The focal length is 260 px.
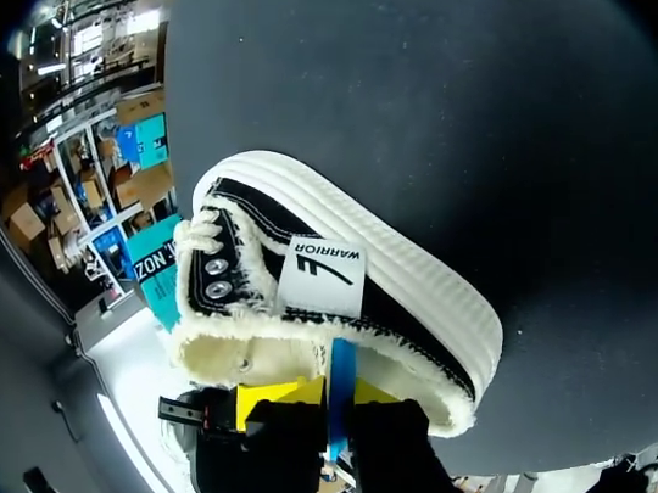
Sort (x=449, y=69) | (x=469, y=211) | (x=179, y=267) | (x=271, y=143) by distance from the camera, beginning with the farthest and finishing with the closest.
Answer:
(x=271, y=143)
(x=179, y=267)
(x=469, y=211)
(x=449, y=69)

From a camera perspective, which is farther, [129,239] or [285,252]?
[129,239]

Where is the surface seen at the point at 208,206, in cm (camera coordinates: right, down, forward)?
(-8.1, -2.9, 15.9)

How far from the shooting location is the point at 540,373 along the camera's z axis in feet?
0.293

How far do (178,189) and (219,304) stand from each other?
45.4cm

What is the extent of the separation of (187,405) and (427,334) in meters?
0.172

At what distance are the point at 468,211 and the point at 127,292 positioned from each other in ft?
12.777

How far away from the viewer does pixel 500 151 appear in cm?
7.7

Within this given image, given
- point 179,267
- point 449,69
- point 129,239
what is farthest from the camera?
point 129,239

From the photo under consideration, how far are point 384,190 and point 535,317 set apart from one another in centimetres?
9.8

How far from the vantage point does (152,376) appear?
2439 mm

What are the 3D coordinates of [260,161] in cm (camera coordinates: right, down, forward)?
(-4.6, -5.9, 16.4)

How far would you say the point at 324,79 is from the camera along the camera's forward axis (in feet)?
0.384

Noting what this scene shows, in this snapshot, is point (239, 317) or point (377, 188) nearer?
point (239, 317)

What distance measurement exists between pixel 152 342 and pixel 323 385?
377.3 cm

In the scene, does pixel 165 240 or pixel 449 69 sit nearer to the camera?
pixel 449 69

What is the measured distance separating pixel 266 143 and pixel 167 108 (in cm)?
31.1

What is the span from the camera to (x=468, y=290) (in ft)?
0.341

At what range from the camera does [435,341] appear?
8.9 centimetres

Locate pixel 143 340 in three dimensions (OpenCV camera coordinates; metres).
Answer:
(-2.565, 1.192, 2.653)

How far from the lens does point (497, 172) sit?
0.081 m

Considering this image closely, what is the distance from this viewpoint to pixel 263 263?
0.115 meters

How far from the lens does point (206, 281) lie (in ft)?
0.348
